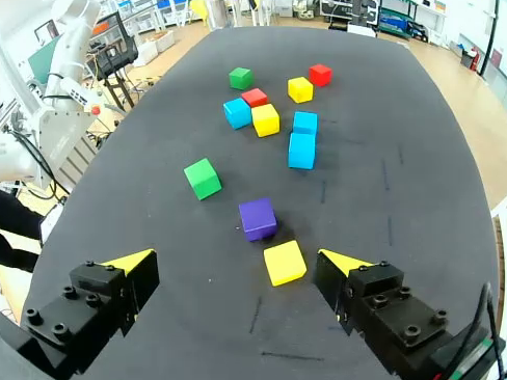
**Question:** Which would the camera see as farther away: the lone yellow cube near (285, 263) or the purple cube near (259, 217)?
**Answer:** The purple cube

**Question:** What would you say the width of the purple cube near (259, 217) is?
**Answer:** 1.2 in

